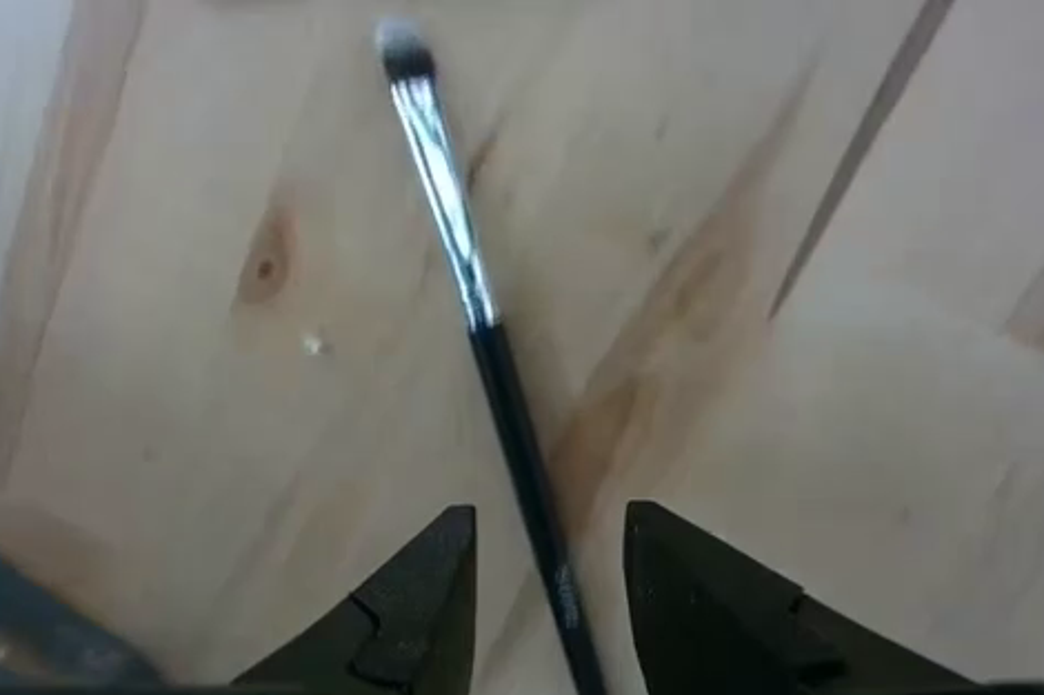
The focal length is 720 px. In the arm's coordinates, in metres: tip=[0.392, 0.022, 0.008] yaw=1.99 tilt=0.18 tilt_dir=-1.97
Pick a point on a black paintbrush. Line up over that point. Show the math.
Black paintbrush: pixel (483, 345)
Where the gripper would land: (554, 494)
Gap right in the image ≈ -0.012 m
Gap up in the image ≈ 0.025 m
Image right, in the arm's axes = (cos(yaw), sin(yaw)) = (cos(1.99), sin(1.99)) = (-0.407, 0.913)
Image up, in the arm's axes = (-sin(yaw), cos(yaw)) = (-0.913, -0.407)
Move = gap right × image right + gap up × image up = -0.012 × (-0.407, 0.913) + 0.025 × (-0.913, -0.407) = (-0.018, -0.021) m
Goal = tip + move = (0.392, 0.022) + (-0.018, -0.021) = (0.374, 0.001) m
Length of the move = √((-0.018)² + (-0.021)²) = 0.028 m
Lined up before the move (within 0.02 m)? 0.028 ≥ 0.02, so no
